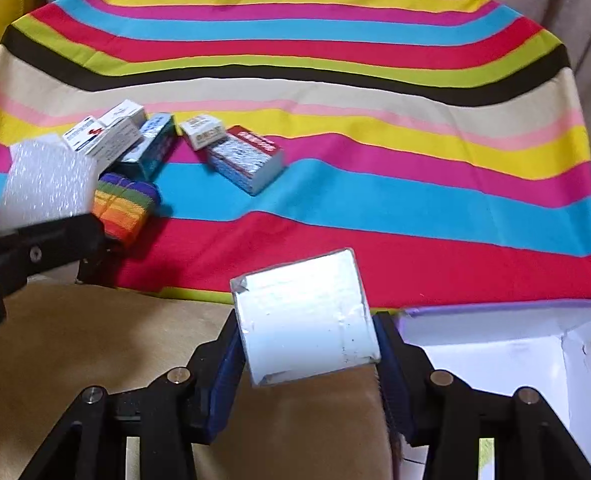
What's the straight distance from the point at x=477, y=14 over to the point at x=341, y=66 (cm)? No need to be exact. approx 31cm
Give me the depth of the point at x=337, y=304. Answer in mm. It's 96mm away.
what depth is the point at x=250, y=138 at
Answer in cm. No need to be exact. Roughly 25cm.
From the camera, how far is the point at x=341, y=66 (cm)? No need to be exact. The camera is 40cm from the point at x=341, y=66.
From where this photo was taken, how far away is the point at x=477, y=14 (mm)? Maybe 378mm.
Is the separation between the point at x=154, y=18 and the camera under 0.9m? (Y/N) Y
